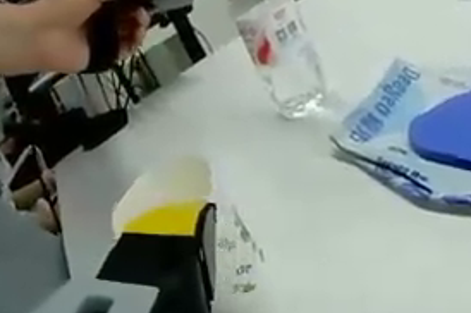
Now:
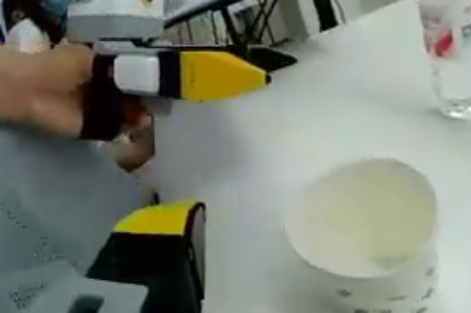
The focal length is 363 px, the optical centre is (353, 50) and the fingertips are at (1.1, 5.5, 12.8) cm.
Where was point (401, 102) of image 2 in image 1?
[249, 113]
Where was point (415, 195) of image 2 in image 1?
[203, 181]
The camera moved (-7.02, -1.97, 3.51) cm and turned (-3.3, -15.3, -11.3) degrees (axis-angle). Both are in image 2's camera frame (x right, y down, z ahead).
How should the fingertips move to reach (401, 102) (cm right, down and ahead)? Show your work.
Match in image 1: (249, 113)
Lens distortion: too large to triangulate
Depth ≈ 38.2 cm
Right of the camera = (x − centre x) × depth ÷ focal length = (401 − 353) × 38.2 ÷ 363 = 5.1 cm
Down from the camera = (y − centre y) × depth ÷ focal length = (102 − 50) × 38.2 ÷ 363 = 5.5 cm
From the fingertips = (right, down, depth) − fingertips = (5.1, 5.5, 38.2) − (1.1, 5.5, 12.8) = (4.0, 0.0, 25.4) cm
Is that point where the fingertips would close? no
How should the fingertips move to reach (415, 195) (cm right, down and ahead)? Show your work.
Match in image 1: (203, 181)
Lens distortion: too large to triangulate
Depth ≈ 15.7 cm
Right of the camera ≈ 2.9 cm
Down from the camera ≈ 6.7 cm
From the fingertips = (right, down, depth) − fingertips = (2.9, 6.7, 15.7) − (1.1, 5.5, 12.8) = (1.8, 1.2, 2.9) cm
Is that point where the fingertips would close? no
